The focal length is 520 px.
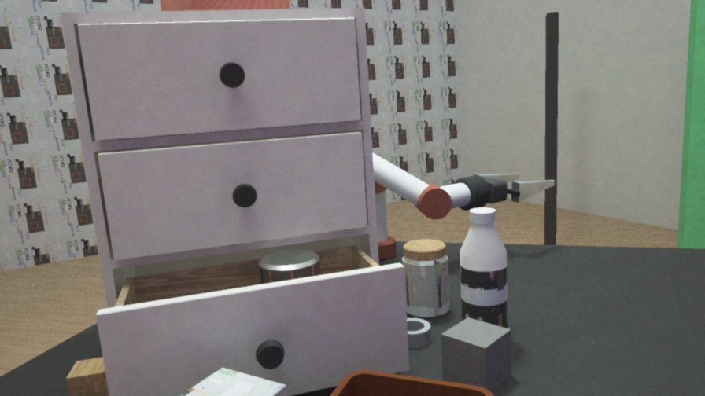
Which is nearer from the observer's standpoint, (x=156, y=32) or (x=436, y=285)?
(x=156, y=32)

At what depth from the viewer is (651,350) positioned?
60.7 cm

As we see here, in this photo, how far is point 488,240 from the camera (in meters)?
0.616

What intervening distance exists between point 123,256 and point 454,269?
0.555 meters

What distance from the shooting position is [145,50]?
1.843 feet

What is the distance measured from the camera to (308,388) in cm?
54.4

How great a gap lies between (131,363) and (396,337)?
0.866 ft

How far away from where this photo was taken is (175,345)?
1.633 feet

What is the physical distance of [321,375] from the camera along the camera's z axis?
546 millimetres

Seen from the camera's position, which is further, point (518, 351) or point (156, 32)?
point (518, 351)

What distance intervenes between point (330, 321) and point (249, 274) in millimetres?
182

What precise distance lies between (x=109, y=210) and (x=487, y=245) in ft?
1.409

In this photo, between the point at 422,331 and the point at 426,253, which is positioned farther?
the point at 426,253

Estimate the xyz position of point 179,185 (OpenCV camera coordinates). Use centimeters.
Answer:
(-19.6, -1.5, 59.4)

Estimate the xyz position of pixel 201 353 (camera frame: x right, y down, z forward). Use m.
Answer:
(-0.146, 0.151, 0.506)

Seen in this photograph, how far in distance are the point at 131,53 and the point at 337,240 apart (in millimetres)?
421

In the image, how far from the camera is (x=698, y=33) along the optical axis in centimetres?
216.5

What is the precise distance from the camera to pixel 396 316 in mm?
559

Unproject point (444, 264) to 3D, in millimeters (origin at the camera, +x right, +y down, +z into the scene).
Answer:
(127, 92, 722)

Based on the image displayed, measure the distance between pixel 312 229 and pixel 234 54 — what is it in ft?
0.734

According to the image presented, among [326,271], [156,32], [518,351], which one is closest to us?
[156,32]

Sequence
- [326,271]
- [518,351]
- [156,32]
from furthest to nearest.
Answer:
[326,271]
[518,351]
[156,32]

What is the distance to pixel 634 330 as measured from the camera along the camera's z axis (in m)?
0.660
